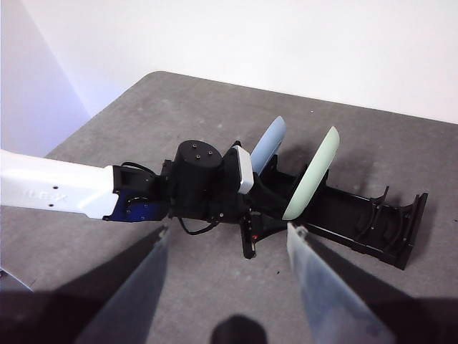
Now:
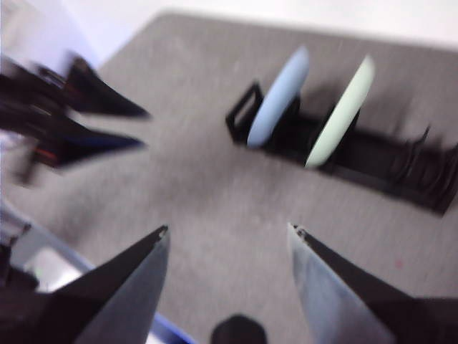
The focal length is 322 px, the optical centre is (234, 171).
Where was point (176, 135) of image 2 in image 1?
hidden
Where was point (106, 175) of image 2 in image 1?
[92, 227]
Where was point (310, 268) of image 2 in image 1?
on the gripper
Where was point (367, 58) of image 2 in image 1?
[335, 123]
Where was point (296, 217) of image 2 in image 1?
[273, 272]
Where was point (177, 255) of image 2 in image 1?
[159, 308]
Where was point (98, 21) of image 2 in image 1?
[90, 75]
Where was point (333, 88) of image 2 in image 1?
[306, 149]
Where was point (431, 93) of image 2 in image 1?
[391, 156]
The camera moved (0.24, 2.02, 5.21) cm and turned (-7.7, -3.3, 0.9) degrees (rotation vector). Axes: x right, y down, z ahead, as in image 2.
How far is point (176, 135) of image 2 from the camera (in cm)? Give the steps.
Same point in image 1: hidden, so can't triangulate
Depth by eye: about 73.7 cm
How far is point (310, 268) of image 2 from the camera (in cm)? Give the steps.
Same point in image 1: it moves with the camera, so can't triangulate
Depth by eye: about 10.8 cm
